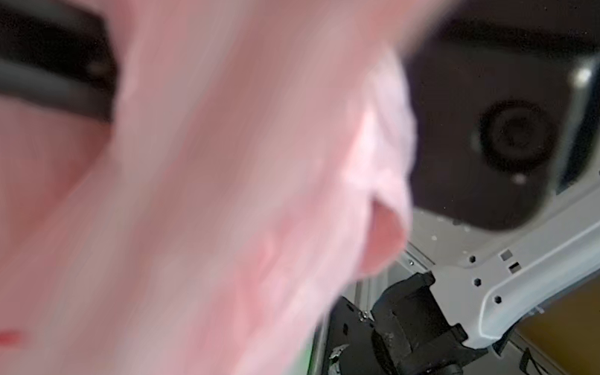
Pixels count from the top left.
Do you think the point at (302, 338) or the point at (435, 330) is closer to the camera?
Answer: point at (302, 338)
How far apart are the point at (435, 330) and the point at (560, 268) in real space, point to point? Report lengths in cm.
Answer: 10.4
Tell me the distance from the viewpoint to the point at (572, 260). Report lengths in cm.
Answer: 40.1
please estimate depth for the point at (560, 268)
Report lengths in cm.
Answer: 40.6
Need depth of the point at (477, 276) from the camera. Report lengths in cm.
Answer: 43.3
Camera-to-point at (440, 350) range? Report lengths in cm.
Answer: 44.0
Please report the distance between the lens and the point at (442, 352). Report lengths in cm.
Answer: 43.9
